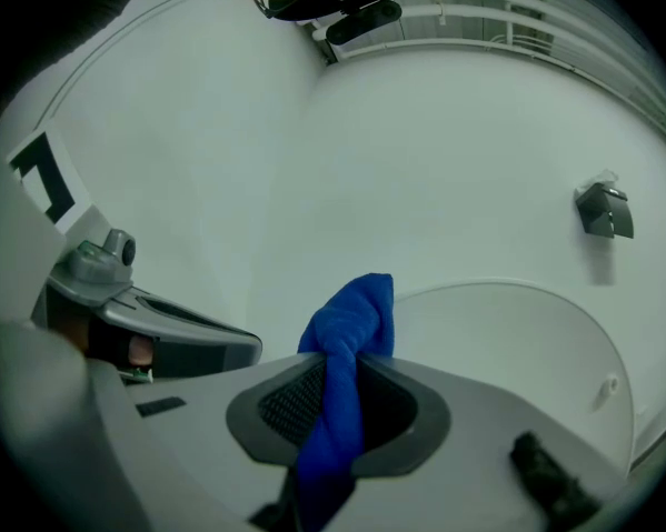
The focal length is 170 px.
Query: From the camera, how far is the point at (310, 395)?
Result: 80 millimetres.
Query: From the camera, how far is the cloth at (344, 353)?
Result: 95 millimetres.
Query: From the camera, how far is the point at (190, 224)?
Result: 376 millimetres.
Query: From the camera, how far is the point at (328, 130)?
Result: 579 millimetres.
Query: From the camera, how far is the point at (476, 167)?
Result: 328 millimetres.
